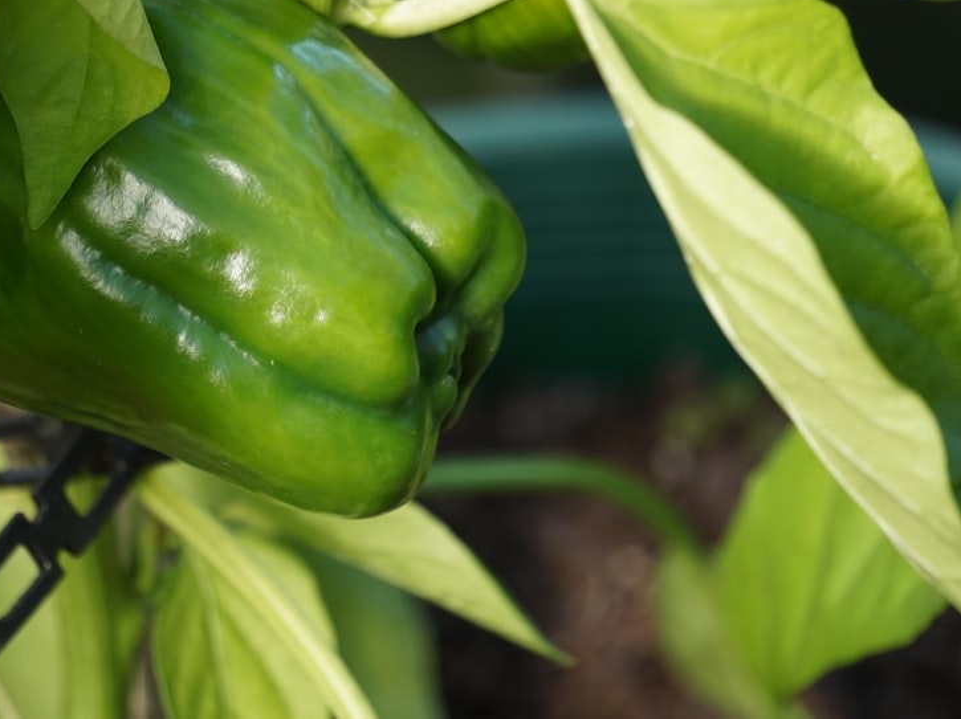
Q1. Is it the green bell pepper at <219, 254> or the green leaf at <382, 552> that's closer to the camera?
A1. The green bell pepper

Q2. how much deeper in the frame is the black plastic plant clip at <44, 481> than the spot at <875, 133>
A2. 2.6 inches

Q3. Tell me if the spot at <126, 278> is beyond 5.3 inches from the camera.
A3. Yes

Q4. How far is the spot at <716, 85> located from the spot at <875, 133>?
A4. 0.9 inches

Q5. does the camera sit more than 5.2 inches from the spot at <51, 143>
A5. Yes

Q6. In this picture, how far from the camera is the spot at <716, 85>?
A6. 10.7 inches

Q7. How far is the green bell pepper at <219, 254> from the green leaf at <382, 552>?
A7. 4.2 inches

